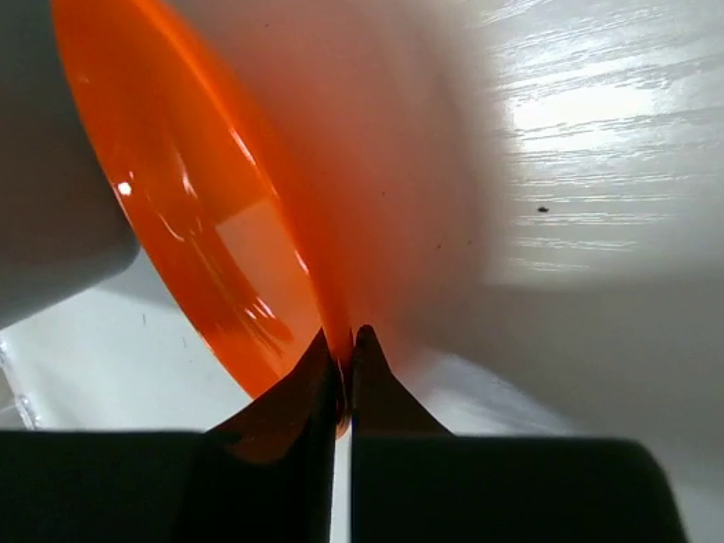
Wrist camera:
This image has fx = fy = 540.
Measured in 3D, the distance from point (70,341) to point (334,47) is 43 cm.
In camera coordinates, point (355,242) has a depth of 15 cm.
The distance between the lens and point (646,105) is 9 cm.
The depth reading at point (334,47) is 13 cm.
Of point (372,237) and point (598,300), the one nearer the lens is point (598,300).
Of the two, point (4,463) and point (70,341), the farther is point (70,341).
